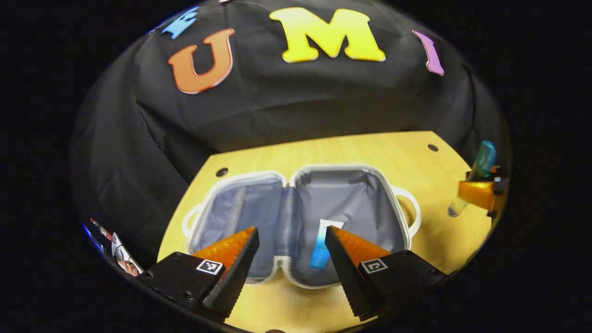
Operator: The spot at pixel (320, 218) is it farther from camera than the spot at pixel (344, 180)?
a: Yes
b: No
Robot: b
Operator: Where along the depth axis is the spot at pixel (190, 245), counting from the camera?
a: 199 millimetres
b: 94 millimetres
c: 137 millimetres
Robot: a
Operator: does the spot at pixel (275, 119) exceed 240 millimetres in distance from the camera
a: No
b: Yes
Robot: b
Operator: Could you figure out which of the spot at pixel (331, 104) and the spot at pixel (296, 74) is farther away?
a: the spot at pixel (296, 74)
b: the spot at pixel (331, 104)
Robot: b
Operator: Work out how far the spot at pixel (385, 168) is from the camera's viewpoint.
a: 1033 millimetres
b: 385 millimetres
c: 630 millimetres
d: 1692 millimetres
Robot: b
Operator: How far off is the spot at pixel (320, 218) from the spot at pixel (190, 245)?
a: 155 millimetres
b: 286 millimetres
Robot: b
